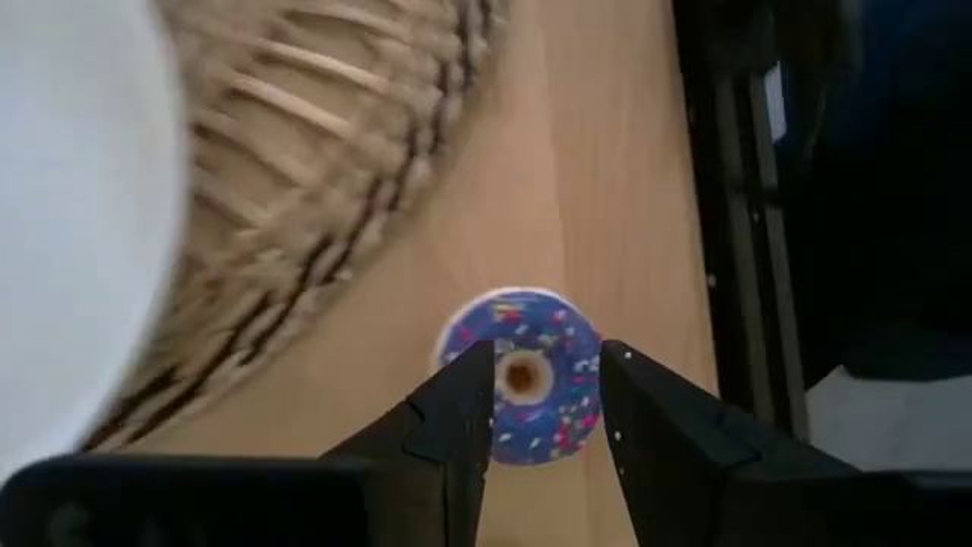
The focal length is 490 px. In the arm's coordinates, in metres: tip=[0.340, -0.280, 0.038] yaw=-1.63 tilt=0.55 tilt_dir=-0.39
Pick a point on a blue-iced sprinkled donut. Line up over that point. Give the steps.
Blue-iced sprinkled donut: at (538, 328)
Going straight down, the gripper lands at: (520, 364)
Error right in the picture ≈ 0.004 m
Error up in the picture ≈ 0.008 m
Picture right, in the arm's axes = (cos(yaw), sin(yaw)) = (cos(-1.63), sin(-1.63)) = (-0.059, -0.998)
Picture up, in the arm's axes = (-sin(yaw), cos(yaw)) = (0.998, -0.059)
Move = error right × picture right + error up × picture up = 0.004 × (-0.059, -0.998) + 0.008 × (0.998, -0.059) = (0.008, -0.004) m
Target = tip + move = (0.340, -0.280) + (0.008, -0.004) = (0.348, -0.284) m
Distance to move = √(0.008² + (-0.004)²) = 0.009 m
Lined up already (within 0.02 m)? 0.009 < 0.02, so yes
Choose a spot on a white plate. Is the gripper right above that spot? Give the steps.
White plate: at (93, 154)
Going straight down, the gripper lands at: (520, 364)
Error right in the picture ≈ -0.108 m
Error up in the picture ≈ 0.053 m
Picture right, in the arm's axes = (cos(yaw), sin(yaw)) = (cos(-1.63), sin(-1.63)) = (-0.059, -0.998)
Picture up, in the arm's axes = (-sin(yaw), cos(yaw)) = (0.998, -0.059)
Move = error right × picture right + error up × picture up = -0.108 × (-0.059, -0.998) + 0.053 × (0.998, -0.059) = (0.059, 0.105) m
Target = tip + move = (0.340, -0.280) + (0.059, 0.105) = (0.399, -0.175) m
Distance to move = √(0.059² + 0.105²) = 0.120 m
Lined up (within 0.02 m)? 0.120 ≥ 0.02, so no
